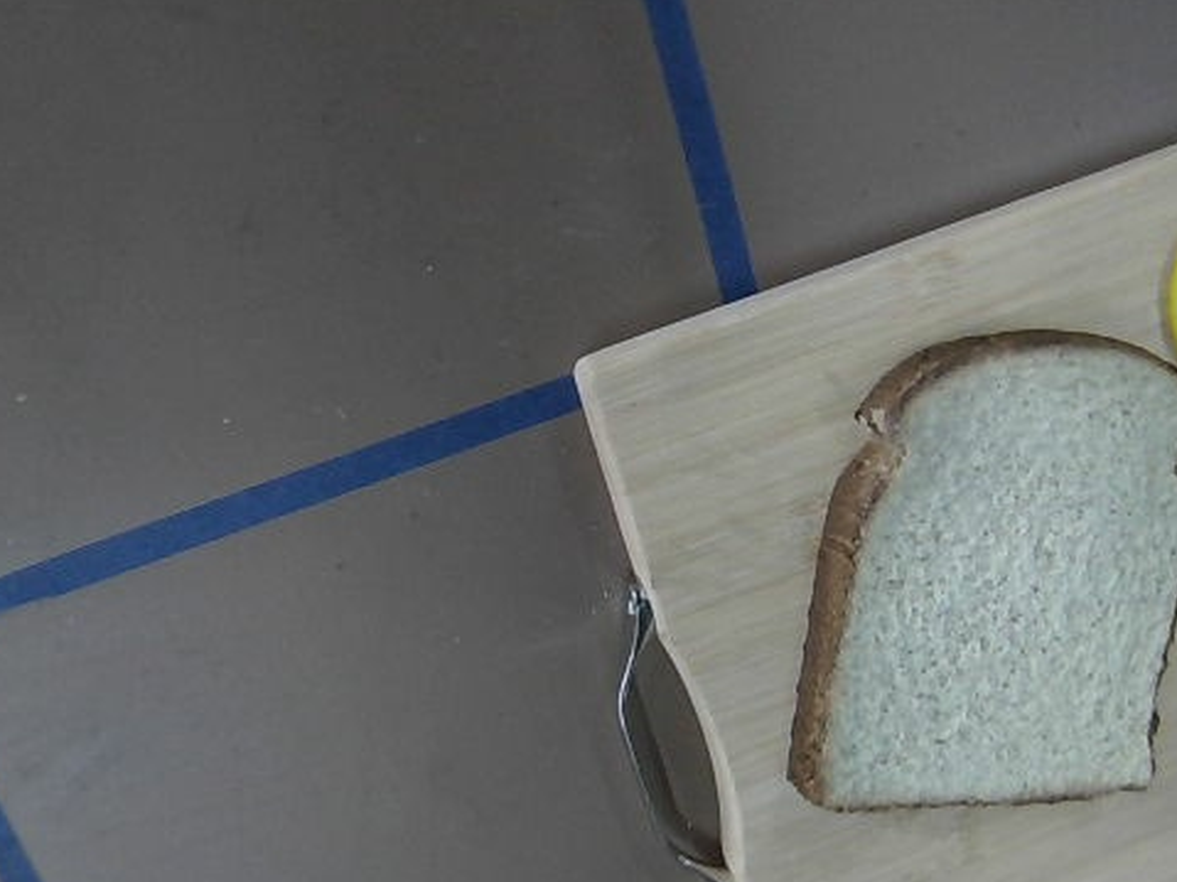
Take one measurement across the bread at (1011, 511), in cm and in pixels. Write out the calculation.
Physical size: about 13.2 cm
Endpoints: (970, 801), (1038, 332)
Apparent size = sqrt((1038 - 970)^2 + (801 - 332)^2) = 474 px
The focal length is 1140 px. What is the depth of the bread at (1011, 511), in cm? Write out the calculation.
Distance = focal length * physical size / apparent size = 1140 * 13.2 / 474 = 31.7 cm
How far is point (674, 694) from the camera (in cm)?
33.1
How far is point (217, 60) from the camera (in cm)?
26.5
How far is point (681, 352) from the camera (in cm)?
28.7
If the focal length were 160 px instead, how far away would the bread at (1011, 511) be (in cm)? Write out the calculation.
Distance = focal length * physical size / apparent size = 160 * 13.2 / 474 = 4.5 cm
